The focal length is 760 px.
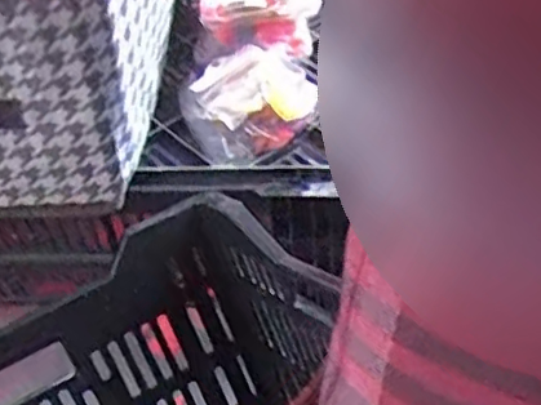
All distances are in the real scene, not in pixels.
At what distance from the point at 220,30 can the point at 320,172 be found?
0.149 meters

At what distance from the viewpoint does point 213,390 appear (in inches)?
23.51

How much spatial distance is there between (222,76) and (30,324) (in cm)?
24.6

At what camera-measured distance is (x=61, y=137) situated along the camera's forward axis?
1.770 ft

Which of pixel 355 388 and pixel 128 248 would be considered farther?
pixel 128 248

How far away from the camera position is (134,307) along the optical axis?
54.9 cm

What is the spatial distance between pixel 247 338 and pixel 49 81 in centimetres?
24.3

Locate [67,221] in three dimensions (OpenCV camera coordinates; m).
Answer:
(-0.164, 0.015, 0.621)

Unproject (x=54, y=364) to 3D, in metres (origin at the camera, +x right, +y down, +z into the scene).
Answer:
(-0.148, 0.112, 0.529)

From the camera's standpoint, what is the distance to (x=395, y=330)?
182mm

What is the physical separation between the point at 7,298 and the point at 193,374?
273mm

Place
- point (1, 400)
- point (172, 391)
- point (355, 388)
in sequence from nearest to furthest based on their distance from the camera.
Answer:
point (355, 388) → point (1, 400) → point (172, 391)

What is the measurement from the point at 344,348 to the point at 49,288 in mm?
595

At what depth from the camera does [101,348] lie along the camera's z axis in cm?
54.3

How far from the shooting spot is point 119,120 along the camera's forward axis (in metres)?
0.539

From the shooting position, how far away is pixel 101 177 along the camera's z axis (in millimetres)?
567

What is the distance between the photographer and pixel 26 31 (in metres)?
0.481

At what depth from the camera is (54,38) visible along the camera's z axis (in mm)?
485

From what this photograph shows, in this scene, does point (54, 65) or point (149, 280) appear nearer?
point (54, 65)

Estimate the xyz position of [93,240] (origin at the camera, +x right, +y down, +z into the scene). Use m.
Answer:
(-0.152, 0.033, 0.662)

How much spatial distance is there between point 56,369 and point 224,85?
9.95 inches

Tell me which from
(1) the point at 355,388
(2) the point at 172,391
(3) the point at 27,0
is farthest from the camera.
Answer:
(2) the point at 172,391

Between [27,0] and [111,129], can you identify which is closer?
[27,0]
